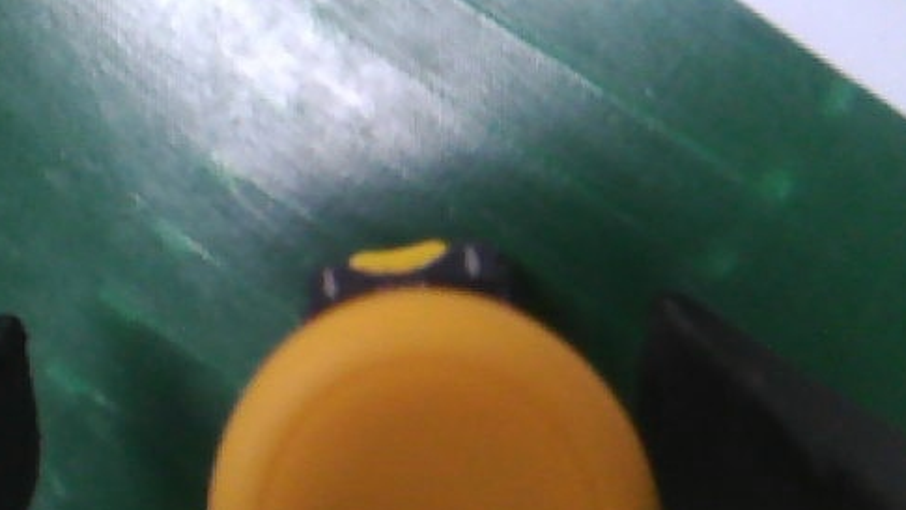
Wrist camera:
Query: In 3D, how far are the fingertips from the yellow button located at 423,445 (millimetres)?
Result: 26 mm.
